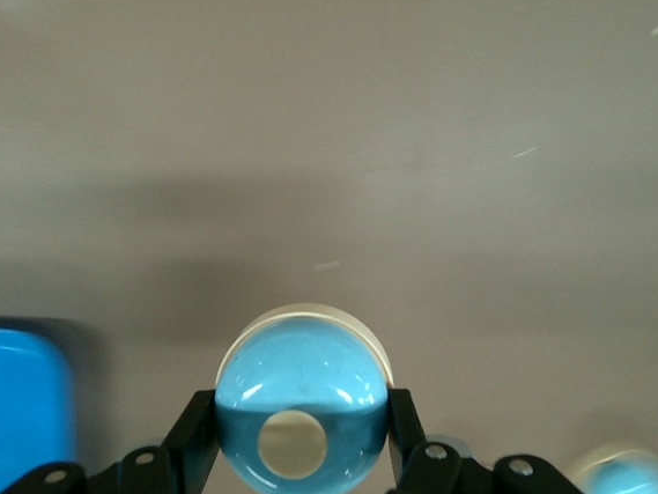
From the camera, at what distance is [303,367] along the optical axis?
0.444 feet

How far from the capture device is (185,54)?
313 mm

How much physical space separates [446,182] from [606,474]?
0.846 feet

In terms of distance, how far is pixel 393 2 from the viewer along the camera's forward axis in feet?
1.015

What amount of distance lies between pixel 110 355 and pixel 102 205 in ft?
0.379

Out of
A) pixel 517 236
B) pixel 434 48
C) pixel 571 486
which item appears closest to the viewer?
pixel 571 486

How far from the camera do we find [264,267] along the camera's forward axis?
33.5cm

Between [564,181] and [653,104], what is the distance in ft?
0.272

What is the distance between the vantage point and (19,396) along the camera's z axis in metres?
0.343

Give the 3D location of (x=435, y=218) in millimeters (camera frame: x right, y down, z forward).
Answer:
(79, -21, 332)

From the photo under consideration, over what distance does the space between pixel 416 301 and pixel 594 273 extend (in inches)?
5.43

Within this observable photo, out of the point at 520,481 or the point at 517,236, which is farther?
the point at 517,236

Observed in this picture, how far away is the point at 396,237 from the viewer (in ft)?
1.093

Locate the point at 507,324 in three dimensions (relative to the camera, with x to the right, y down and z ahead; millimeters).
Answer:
(137, 60, 344)

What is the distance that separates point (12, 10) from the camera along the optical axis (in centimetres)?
30.7

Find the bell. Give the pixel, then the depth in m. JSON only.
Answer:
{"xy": [302, 396], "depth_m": 0.132}

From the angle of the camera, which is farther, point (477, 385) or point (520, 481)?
point (477, 385)

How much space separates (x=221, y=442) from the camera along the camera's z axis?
0.144 metres
